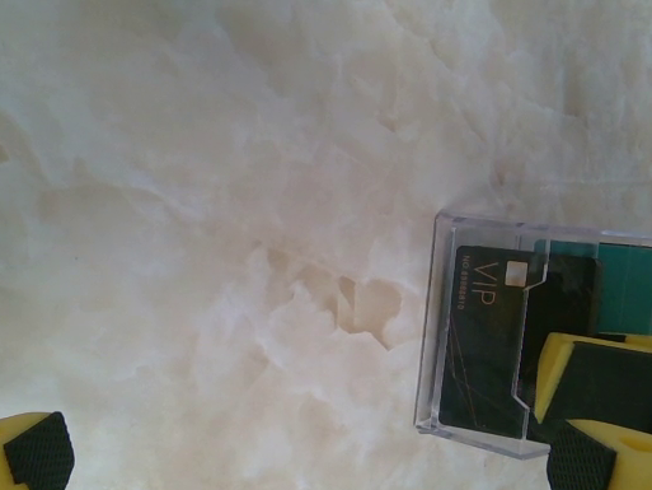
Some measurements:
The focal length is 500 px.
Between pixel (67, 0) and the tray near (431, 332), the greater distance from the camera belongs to the tray near (431, 332).
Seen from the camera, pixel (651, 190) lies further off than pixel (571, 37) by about 10.3 cm.
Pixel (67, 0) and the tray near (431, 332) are 19.6 cm apart.
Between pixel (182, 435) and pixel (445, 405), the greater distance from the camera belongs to pixel (445, 405).
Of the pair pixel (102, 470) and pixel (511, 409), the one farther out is pixel (511, 409).
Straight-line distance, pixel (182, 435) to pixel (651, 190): 39.9 cm.
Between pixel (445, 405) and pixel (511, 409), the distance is 3.0 cm.
